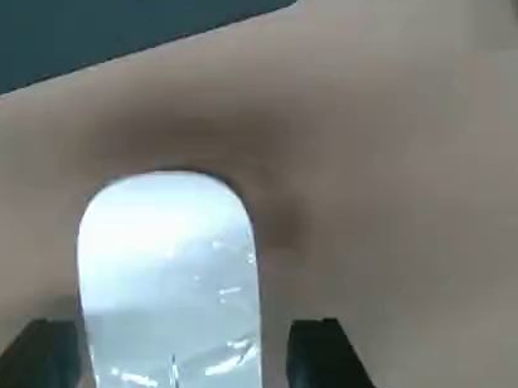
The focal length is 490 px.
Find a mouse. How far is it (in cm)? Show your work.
Pixel: (169, 290)
Edge pixels: (83, 315), (259, 304)
Apparent size = sqrt((259 - 83)**2 + (315 - 304)**2) = 176 px
Physical size ~ 5.7 cm
Depth = focal length * physical size / apparent size = 490 * 5.7 / 176 = 15.9 cm
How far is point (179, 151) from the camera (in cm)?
16.5
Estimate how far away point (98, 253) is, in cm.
15.2
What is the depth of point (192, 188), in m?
0.15
